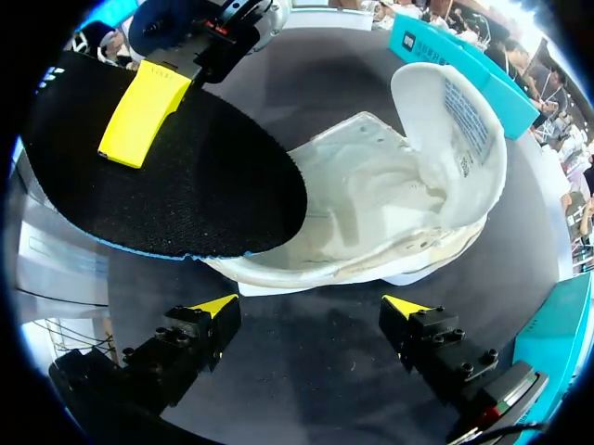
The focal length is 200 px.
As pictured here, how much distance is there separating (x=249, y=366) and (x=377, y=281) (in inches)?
6.23

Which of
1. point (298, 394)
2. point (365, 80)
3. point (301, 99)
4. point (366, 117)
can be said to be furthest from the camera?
point (365, 80)

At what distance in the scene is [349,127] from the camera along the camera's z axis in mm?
102

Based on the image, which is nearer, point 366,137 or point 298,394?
point 366,137

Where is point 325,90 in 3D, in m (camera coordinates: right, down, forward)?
(0.025, -0.232, 0.269)

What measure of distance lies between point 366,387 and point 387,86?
1.526ft

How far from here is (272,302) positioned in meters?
0.176

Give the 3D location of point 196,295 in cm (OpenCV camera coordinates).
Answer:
(-12.3, 7.3, 17.6)

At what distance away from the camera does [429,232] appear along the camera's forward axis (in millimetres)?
80

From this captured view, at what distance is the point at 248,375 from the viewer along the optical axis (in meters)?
0.152

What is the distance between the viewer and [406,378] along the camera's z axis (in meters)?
0.147

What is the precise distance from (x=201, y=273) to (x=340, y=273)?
0.161 metres

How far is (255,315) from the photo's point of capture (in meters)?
0.172

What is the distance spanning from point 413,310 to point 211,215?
10.3 cm

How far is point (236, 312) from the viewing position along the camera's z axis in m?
0.102

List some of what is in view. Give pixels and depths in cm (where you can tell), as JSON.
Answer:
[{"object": "shoe", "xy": [391, 204]}, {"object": "insole", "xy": [159, 186], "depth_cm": 5.5}]

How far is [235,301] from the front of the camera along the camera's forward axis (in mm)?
102

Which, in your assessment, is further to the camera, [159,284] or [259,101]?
[259,101]
